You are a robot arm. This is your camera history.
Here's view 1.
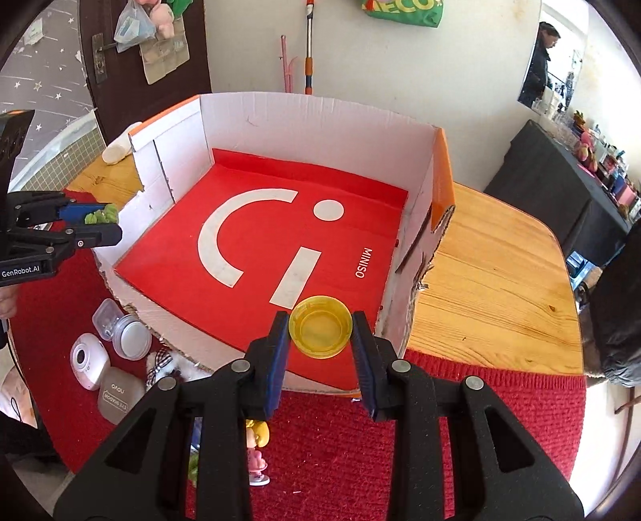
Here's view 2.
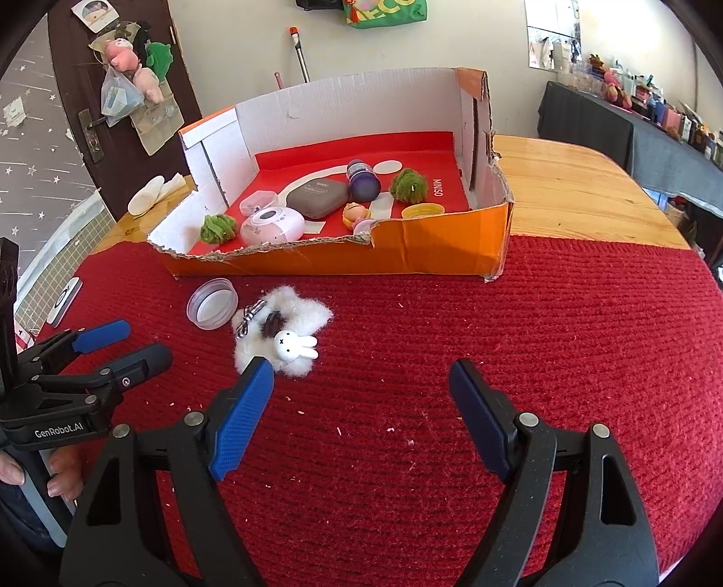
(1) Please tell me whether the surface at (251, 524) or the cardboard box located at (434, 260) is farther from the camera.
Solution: The cardboard box located at (434, 260).
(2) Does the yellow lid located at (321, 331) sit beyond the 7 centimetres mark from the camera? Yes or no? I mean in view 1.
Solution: Yes.
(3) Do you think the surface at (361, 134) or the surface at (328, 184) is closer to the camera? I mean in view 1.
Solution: The surface at (361, 134).
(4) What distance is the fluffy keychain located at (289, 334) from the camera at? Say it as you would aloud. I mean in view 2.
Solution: Thirteen centimetres.
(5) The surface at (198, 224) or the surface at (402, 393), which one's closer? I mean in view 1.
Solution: The surface at (402, 393).
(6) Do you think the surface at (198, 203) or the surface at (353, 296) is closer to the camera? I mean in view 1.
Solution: The surface at (353, 296).
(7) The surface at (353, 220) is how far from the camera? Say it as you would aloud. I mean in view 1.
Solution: Twenty-three centimetres.
